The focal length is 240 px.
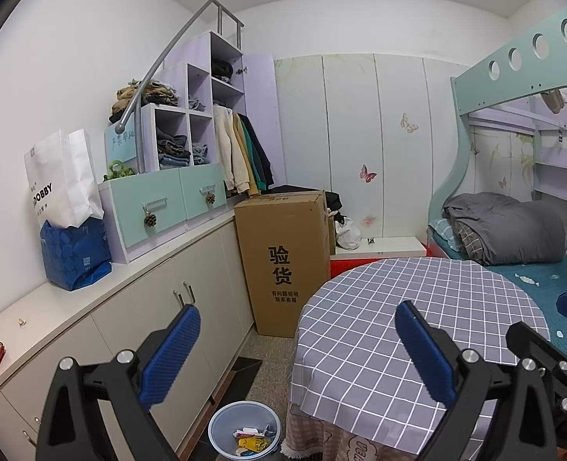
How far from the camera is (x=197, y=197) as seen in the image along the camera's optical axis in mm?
1108

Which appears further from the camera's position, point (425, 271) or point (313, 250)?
point (313, 250)

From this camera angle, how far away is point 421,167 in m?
1.559

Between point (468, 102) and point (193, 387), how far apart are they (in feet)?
7.479

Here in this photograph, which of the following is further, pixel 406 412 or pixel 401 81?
pixel 401 81

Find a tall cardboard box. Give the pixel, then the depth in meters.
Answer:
(285,261), 1.249 meters

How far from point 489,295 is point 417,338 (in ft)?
1.789

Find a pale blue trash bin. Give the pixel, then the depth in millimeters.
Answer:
(244,432), 674 millimeters

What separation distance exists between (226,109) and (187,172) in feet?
1.842

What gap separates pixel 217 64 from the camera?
1.375 metres

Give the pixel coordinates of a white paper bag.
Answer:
(61, 183)

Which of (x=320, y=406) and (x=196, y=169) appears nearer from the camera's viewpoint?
(x=320, y=406)

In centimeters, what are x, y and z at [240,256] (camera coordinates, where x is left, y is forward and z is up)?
(24.4, 133.6, -14.6)

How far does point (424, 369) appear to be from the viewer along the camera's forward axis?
2.81 inches

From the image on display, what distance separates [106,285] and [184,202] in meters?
0.544

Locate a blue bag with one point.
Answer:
(75, 254)

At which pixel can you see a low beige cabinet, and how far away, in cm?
(157, 320), 70.0 cm

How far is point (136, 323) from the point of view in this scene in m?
0.605

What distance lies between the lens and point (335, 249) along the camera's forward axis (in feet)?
5.381

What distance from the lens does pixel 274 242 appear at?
1.229m

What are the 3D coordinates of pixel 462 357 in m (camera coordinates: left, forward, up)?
(-0.061, 0.058, -0.044)

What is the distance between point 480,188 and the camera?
56.54 inches
